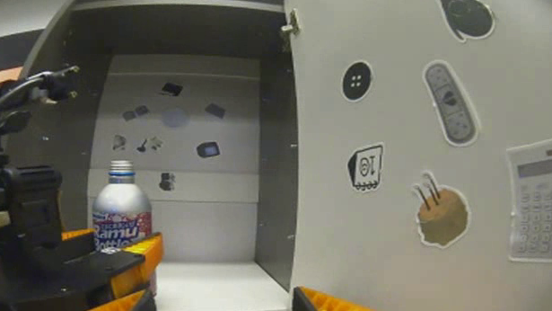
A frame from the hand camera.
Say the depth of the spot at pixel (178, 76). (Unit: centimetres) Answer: Its depth is about 63.5 centimetres.
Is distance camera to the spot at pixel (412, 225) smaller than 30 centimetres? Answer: yes
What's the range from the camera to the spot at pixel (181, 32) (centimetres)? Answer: About 52.2 centimetres.
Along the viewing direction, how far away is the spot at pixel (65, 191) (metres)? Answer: The depth is 0.402 metres.
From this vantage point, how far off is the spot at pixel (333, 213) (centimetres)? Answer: It's roughly 25.8 centimetres from the lens.
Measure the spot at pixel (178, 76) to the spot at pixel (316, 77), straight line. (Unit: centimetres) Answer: That's roughly 44.2 centimetres.
